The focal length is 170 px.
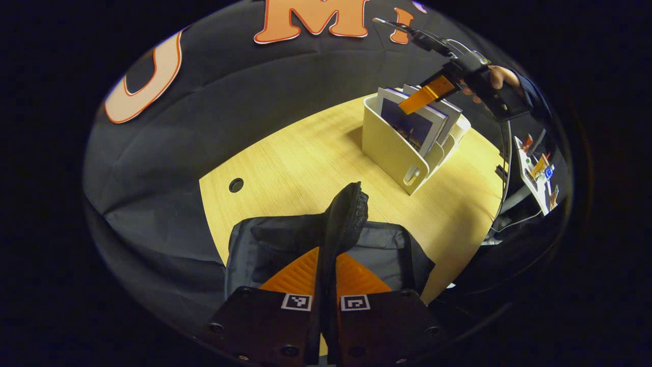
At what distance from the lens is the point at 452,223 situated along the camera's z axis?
1.171ft

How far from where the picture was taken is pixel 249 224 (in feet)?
1.18

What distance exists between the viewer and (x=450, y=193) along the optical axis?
404 millimetres

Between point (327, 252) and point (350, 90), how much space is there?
2.281 ft

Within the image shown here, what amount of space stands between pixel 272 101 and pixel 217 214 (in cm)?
45.4

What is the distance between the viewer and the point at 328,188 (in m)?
0.46

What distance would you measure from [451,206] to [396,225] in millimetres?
212

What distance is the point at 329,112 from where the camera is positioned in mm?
630

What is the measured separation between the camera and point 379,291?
2.88 inches

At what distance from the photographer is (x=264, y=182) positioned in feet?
1.60

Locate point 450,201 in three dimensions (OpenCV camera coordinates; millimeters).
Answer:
(386, 52, 393)

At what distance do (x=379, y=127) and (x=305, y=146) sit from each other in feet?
0.91

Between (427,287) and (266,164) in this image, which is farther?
(266,164)

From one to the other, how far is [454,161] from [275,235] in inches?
25.67

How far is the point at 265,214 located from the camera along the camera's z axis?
0.43 m

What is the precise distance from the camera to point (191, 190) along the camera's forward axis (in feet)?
1.72

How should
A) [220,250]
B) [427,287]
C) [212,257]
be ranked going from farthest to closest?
[212,257] > [220,250] > [427,287]

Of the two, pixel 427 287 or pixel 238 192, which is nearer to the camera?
pixel 427 287

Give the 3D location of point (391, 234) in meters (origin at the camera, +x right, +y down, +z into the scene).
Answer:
(0.158, 0.129, 0.348)

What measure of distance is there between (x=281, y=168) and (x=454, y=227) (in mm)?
577

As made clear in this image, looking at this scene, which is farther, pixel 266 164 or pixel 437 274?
pixel 266 164

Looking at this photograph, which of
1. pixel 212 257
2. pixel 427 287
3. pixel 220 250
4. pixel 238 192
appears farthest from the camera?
pixel 212 257

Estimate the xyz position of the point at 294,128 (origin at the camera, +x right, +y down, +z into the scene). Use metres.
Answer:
(-0.121, -0.259, 0.601)
